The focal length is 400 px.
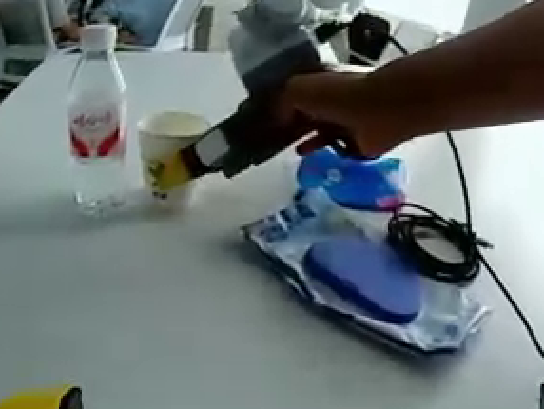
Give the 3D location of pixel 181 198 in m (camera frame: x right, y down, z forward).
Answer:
(-0.089, -0.006, 0.390)

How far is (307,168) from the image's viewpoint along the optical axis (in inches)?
18.16

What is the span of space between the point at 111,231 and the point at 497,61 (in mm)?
342

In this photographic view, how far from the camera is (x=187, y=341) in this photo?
262 mm

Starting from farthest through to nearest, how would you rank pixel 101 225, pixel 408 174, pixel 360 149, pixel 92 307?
1. pixel 408 174
2. pixel 101 225
3. pixel 360 149
4. pixel 92 307

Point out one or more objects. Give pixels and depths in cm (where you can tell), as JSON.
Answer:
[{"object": "coiled black cable", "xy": [432, 244]}, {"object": "white table", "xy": [204, 381], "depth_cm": 23.7}]

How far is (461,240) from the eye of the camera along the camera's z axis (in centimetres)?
40.1

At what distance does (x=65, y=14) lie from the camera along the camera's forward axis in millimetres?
1784

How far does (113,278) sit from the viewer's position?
0.991ft

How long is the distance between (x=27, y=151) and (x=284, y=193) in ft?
1.139

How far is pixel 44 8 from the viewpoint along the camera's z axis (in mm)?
1603

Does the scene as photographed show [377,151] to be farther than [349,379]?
Yes

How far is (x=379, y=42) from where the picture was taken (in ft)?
7.965

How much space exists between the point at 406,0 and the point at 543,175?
375.7 centimetres

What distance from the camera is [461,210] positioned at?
48.3cm

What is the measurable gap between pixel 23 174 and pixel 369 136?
39.2 cm

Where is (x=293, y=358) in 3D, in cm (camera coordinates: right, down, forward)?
(1.4, 10.6, 26.2)

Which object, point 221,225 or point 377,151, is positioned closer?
point 377,151
